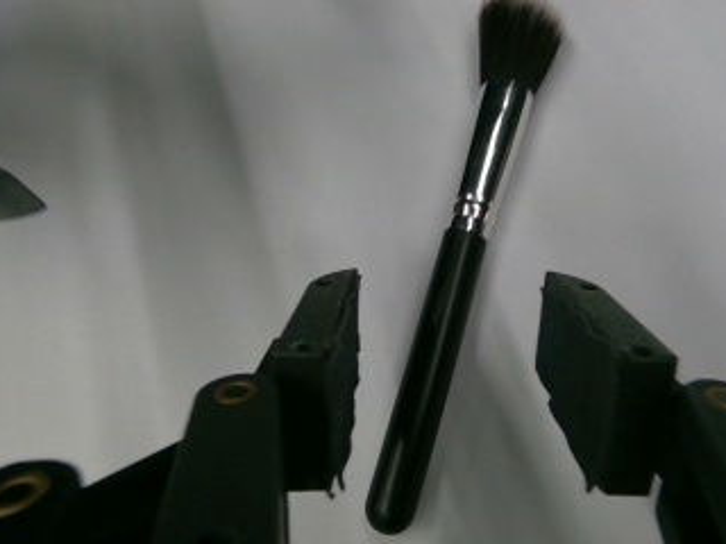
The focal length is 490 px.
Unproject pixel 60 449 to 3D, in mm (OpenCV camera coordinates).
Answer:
(-84, 50, 143)

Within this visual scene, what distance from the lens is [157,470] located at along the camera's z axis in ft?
0.210

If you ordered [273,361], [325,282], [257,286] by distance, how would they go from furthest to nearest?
[257,286] > [325,282] > [273,361]

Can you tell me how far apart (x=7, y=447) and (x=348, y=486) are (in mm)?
100

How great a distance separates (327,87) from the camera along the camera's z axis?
0.161 meters

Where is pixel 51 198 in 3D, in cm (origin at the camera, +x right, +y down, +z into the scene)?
(-10.3, -2.4, 17.0)

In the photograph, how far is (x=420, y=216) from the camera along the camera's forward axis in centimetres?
14.1

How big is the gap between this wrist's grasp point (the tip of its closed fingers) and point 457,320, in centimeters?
1.7

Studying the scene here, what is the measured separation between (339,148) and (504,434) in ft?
0.313

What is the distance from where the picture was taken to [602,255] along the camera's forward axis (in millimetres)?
127

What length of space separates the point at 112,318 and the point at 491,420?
0.114 meters

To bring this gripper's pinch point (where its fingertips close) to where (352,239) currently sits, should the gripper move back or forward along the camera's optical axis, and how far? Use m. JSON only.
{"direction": "forward", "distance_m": 0.032}

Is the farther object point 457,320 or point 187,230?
point 187,230

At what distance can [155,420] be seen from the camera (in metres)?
0.140

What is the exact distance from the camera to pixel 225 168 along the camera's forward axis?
0.160 m

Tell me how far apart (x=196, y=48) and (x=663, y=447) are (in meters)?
0.182

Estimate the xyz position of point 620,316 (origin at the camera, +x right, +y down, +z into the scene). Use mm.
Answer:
(42, 7, 77)

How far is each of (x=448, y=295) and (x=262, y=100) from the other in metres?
0.091

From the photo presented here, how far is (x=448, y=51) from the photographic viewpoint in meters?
0.156

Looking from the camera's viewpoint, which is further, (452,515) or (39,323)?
(39,323)

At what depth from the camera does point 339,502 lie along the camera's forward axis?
0.123m

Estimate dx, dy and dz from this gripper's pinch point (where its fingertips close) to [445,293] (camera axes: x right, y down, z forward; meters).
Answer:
(0.004, -0.003, 0.017)

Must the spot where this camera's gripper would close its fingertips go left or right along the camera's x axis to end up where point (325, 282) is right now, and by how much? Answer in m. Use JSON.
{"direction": "left", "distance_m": 0.025}

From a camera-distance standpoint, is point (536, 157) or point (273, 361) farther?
point (536, 157)

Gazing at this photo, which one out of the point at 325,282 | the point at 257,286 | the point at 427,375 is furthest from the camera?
the point at 257,286

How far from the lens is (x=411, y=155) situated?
0.148 m
